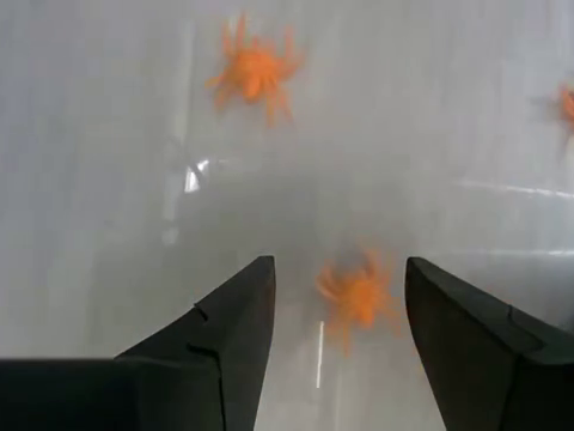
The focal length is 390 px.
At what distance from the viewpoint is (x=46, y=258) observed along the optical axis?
4.70 inches

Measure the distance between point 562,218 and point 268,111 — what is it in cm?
11.3

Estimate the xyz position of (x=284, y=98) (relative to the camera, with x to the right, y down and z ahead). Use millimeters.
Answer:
(-1, -38, 126)

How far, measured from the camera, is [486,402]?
0.221ft

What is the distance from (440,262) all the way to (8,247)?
0.442 ft

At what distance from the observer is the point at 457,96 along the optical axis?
0.132m

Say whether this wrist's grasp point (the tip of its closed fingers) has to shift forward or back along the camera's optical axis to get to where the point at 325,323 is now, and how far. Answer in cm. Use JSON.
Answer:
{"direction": "forward", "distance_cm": 1.9}

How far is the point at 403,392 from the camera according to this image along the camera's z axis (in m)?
0.130

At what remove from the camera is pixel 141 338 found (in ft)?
0.400

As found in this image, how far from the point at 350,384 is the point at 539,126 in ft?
0.372

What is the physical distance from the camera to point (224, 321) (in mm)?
70

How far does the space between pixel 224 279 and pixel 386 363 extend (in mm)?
61

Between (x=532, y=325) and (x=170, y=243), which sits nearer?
(x=532, y=325)

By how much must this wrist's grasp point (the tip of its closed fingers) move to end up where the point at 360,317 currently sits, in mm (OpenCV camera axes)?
(7, 16, 20)

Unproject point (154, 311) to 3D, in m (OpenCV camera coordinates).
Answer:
(-0.040, 0.029, 0.122)

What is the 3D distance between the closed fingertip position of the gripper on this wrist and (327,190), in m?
0.032

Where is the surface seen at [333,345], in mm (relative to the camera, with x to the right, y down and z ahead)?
(15, 43, 127)

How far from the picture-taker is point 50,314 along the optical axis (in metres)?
0.119

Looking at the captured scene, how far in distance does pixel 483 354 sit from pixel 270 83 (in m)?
0.098

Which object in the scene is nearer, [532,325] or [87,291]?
[532,325]

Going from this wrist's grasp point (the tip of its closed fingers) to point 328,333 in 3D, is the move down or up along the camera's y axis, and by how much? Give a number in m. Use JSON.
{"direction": "down", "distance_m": 0.021}

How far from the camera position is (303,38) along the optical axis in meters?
0.127

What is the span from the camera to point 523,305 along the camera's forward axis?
0.440 ft

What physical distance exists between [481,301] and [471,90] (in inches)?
3.40
